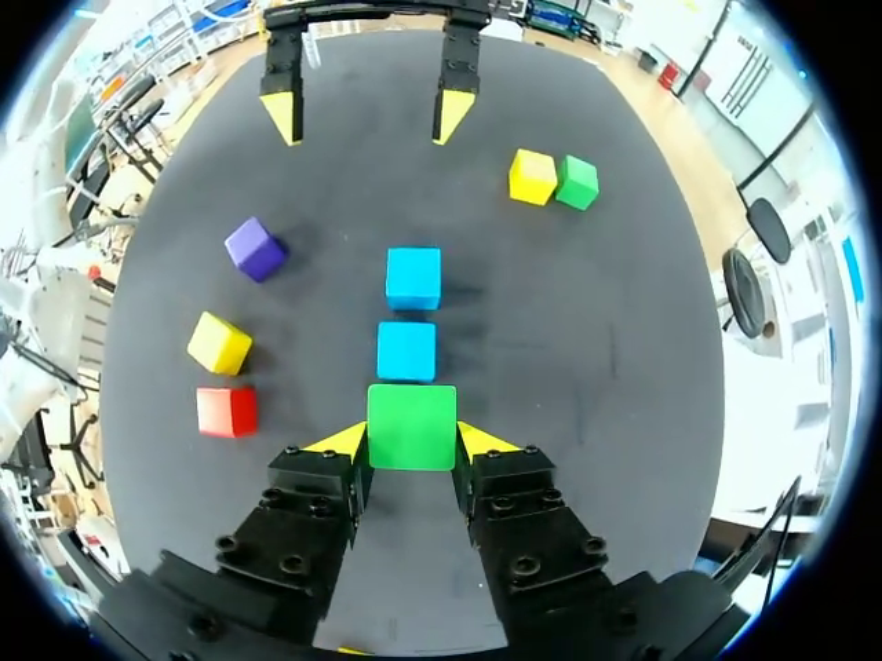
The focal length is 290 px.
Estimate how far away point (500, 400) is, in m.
0.173
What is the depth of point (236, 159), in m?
0.227
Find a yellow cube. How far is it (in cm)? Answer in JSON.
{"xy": [218, 344], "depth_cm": 14.8}
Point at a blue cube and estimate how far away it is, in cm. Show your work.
Pixel: (411, 267)
Edge pixels: (386, 279), (440, 279)
Span in the image = 440 - 386 = 54 px
Actual span ≈ 3.0 cm
Distance from the camera = focal length × actual span / span in the image = 290 × 3.0 / 54 = 16.1 cm
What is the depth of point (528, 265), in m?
0.196
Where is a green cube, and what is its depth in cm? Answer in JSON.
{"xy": [411, 419], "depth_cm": 8.7}
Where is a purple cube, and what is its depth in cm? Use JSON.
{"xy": [255, 254], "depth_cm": 16.7}
